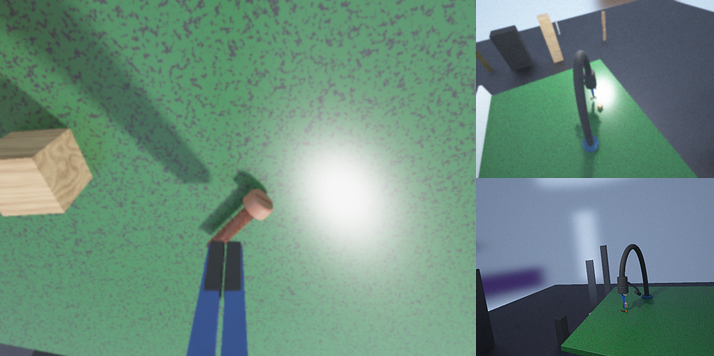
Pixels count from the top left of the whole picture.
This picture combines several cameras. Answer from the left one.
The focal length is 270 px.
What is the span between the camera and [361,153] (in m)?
0.130

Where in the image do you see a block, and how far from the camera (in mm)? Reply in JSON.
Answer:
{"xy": [35, 172], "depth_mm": 104}

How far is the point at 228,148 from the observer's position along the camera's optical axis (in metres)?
0.129

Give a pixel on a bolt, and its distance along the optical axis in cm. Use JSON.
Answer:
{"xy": [253, 207], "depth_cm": 13.1}

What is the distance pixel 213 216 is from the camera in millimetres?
154

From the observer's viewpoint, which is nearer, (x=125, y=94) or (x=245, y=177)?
(x=125, y=94)

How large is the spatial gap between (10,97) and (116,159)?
48 mm

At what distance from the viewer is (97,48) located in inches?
4.09

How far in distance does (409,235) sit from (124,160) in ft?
0.557

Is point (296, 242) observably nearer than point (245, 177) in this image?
No

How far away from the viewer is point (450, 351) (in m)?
0.252

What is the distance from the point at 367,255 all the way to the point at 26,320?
27.1 cm

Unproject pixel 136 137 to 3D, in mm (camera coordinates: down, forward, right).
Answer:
(-19, 126, -48)

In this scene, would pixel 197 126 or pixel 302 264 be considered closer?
pixel 197 126

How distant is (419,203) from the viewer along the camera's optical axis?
148mm

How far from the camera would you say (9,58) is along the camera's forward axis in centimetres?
10.7

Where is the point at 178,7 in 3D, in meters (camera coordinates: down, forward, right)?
(-0.061, 0.096, -0.022)

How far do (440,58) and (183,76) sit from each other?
10.3cm

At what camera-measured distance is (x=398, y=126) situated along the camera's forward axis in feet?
0.399
